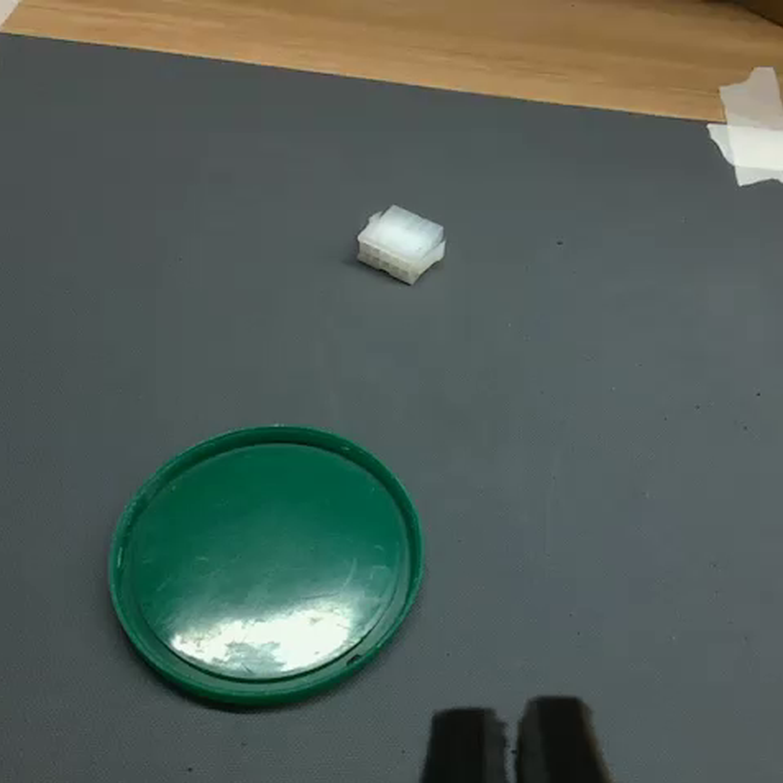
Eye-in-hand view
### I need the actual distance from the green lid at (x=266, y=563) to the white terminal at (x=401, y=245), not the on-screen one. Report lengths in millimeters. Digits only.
136

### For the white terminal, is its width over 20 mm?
Yes.

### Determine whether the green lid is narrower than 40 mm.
No.

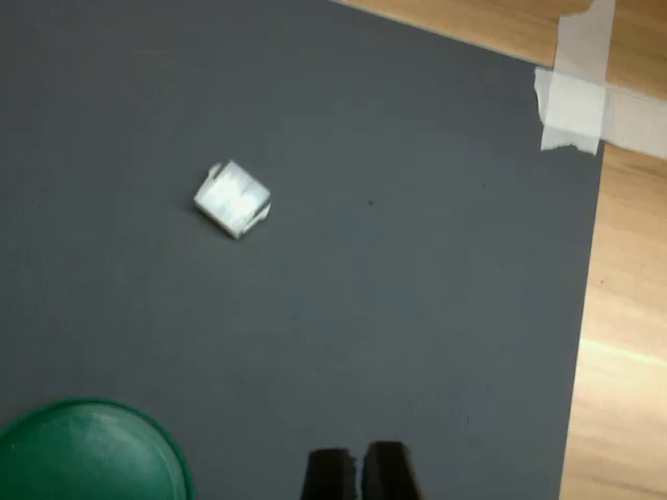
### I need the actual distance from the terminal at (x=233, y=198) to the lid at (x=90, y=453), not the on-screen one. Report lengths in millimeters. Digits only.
118

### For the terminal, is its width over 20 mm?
Yes.

